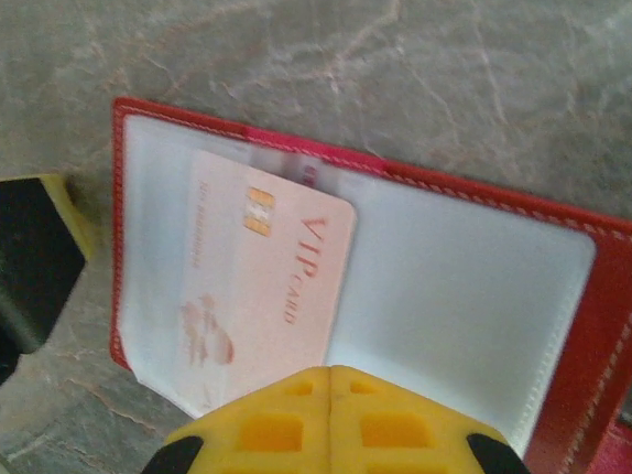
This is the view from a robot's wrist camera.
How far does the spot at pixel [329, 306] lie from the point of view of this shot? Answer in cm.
11.6 cm

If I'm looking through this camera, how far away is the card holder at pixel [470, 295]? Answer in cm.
9.5 cm

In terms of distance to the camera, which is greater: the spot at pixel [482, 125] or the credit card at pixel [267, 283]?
The credit card at pixel [267, 283]

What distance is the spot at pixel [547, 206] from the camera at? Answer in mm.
84 mm

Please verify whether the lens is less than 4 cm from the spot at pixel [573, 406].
No

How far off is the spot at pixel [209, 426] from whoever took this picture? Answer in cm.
6.8 cm

